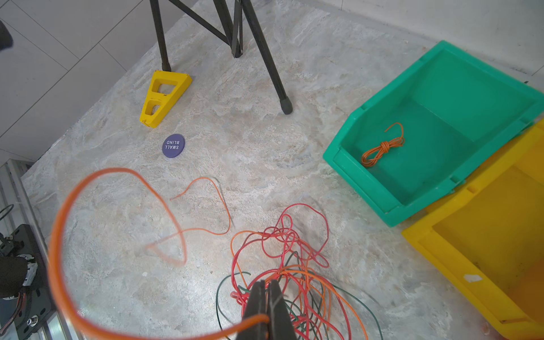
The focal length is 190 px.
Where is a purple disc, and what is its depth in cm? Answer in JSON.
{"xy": [174, 143], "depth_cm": 38.4}
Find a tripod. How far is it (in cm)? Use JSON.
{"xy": [233, 43], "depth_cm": 36.0}
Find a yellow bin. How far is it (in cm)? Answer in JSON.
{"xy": [478, 235], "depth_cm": 23.2}
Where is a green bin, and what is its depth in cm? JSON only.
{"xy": [461, 108], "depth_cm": 24.9}
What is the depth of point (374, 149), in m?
0.28
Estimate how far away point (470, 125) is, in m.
0.25
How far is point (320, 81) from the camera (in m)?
0.35
